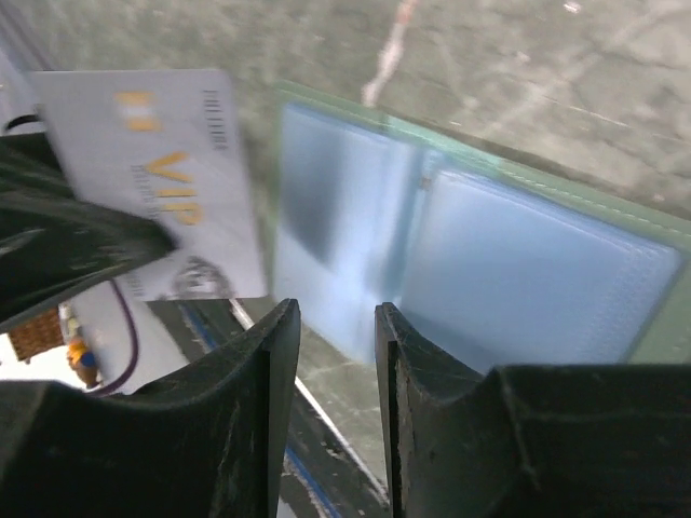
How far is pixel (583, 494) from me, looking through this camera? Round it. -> about 3 cm
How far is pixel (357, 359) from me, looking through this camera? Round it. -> about 19 cm
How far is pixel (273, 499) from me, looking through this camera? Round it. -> about 11 cm
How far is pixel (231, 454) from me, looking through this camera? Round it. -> about 8 cm
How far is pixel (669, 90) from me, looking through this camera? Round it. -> about 9 cm
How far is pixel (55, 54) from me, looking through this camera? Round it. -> about 36 cm
